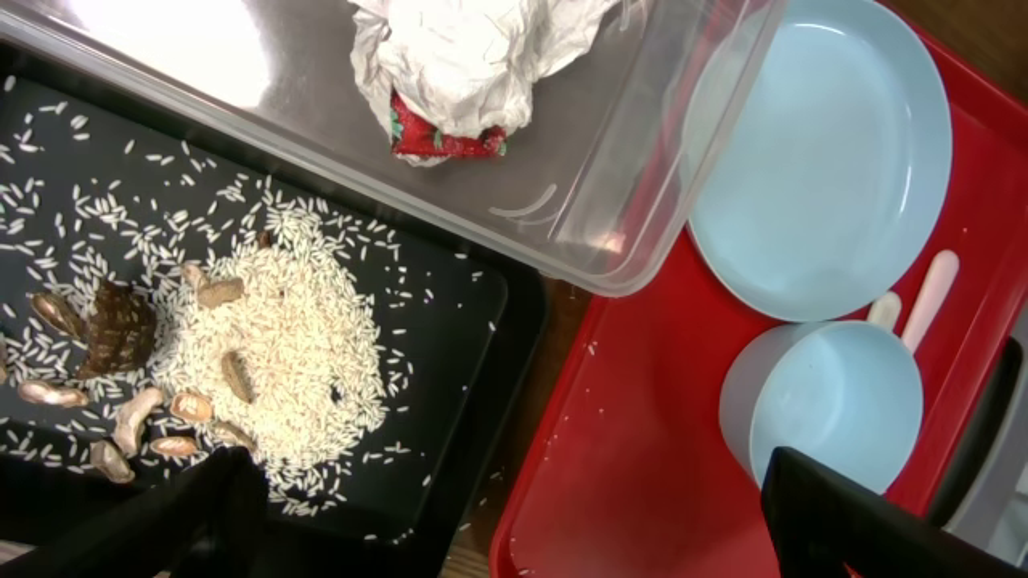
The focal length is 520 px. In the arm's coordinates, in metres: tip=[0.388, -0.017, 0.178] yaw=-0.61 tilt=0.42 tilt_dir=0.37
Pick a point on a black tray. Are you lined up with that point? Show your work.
Black tray: at (469, 360)
Going straight down, the gripper lands at: (429, 314)
Error right in the picture ≈ 0.022 m
Error up in the picture ≈ -0.026 m
Picture right, in the arm's axes = (cos(yaw), sin(yaw)) = (cos(-0.61), sin(-0.61)) = (0.820, -0.573)
Picture up, in the arm's axes = (-sin(yaw), cos(yaw)) = (0.573, 0.820)
Move = error right * picture right + error up * picture up = 0.022 * (0.820, -0.573) + (-0.026) * (0.573, 0.820) = (0.003, -0.034) m
Target = tip + move = (0.388, -0.017) + (0.003, -0.034) = (0.391, -0.051) m
Distance to move = sqrt(0.003^2 + (-0.034)^2) = 0.034 m
Lined up (within 0.02 m)? 0.034 >= 0.02, so no
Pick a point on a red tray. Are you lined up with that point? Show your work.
Red tray: at (633, 506)
Going straight down, the gripper lands at: (429, 314)
Error right in the picture ≈ 0.124 m
Error up in the picture ≈ -0.125 m
Picture right, in the arm's axes = (cos(yaw), sin(yaw)) = (cos(-0.61), sin(-0.61)) = (0.820, -0.573)
Picture up, in the arm's axes = (-sin(yaw), cos(yaw)) = (0.573, 0.820)
Move = error right * picture right + error up * picture up = 0.124 * (0.820, -0.573) + (-0.125) * (0.573, 0.820) = (0.030, -0.174) m
Target = tip + move = (0.388, -0.017) + (0.030, -0.174) = (0.418, -0.191) m
Distance to move = sqrt(0.030^2 + (-0.174)^2) = 0.177 m
Lined up (within 0.02 m)? 0.177 >= 0.02, so no
